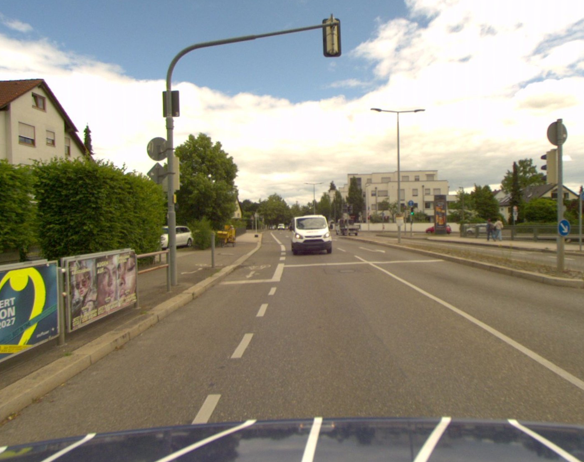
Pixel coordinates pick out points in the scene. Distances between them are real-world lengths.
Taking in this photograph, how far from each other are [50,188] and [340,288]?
732 cm

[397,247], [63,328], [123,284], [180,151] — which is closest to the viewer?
[63,328]

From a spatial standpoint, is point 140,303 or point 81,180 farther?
point 81,180

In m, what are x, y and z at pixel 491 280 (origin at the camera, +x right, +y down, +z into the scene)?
(5.38, 1.34, 9.78)

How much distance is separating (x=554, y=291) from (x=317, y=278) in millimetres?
6045

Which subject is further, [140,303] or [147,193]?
[147,193]

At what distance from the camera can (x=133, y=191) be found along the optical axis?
1122cm

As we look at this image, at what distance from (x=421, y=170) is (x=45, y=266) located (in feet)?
249

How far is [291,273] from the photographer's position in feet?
41.9

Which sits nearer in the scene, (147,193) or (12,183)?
(12,183)

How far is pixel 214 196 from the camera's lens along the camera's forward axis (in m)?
26.4

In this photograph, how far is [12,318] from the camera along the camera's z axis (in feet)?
13.8

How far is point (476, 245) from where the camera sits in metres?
25.2

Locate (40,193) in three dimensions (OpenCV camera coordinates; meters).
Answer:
(-5.91, -0.88, 9.48)

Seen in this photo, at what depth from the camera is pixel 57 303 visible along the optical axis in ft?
16.1

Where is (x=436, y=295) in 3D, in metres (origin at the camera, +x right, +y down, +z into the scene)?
(3.25, 1.44, 8.22)

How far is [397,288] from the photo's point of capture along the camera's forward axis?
9.25 metres

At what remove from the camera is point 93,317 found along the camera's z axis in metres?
5.66

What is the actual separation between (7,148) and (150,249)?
18.7 meters

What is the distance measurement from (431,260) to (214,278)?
28.7 feet

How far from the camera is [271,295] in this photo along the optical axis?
920 cm

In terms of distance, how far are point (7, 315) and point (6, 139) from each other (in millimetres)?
26469

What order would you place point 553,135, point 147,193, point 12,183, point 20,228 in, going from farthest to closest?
point 147,193 → point 553,135 → point 20,228 → point 12,183
